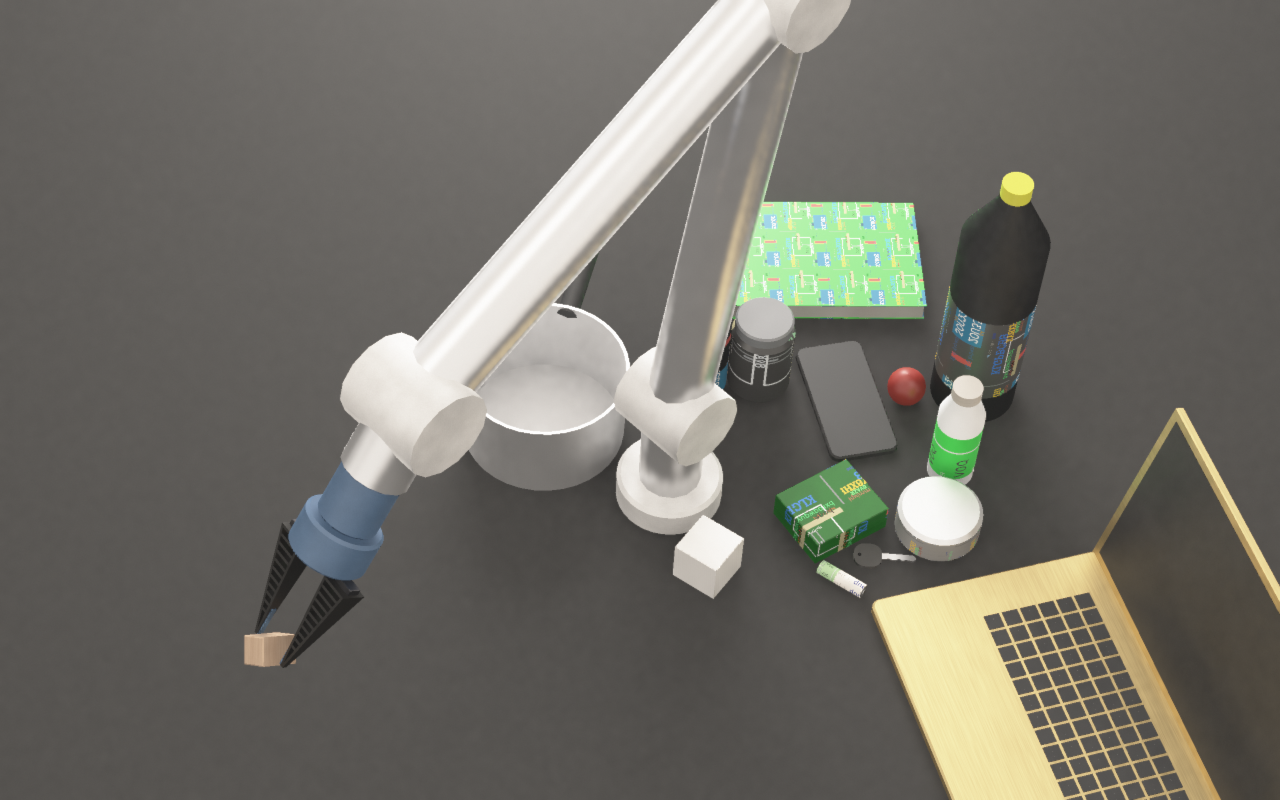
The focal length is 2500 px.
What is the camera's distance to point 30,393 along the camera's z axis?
2563 millimetres

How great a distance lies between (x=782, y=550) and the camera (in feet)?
8.121

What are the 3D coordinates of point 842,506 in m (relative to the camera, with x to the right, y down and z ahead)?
(0.200, 0.105, 2.472)

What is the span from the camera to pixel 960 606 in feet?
7.962

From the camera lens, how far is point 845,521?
2461 millimetres

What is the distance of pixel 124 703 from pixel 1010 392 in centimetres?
94.1

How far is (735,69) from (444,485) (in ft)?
2.143

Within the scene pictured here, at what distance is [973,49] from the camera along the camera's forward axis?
2940 mm

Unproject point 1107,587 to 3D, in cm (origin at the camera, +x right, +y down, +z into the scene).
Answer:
(45.8, 18.4, 244.8)

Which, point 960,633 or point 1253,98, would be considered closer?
point 960,633

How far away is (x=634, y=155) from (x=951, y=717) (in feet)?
2.183

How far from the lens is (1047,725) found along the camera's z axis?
2346 mm

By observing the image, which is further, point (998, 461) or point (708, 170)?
point (998, 461)

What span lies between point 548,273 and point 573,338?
1.845 ft

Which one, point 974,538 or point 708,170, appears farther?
point 974,538

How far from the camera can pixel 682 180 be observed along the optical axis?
2788 millimetres

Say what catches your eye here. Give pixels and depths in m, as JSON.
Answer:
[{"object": "book", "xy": [837, 260], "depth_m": 2.693}, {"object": "bottle", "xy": [958, 431], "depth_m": 2.461}]

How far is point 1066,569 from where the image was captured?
96.82 inches
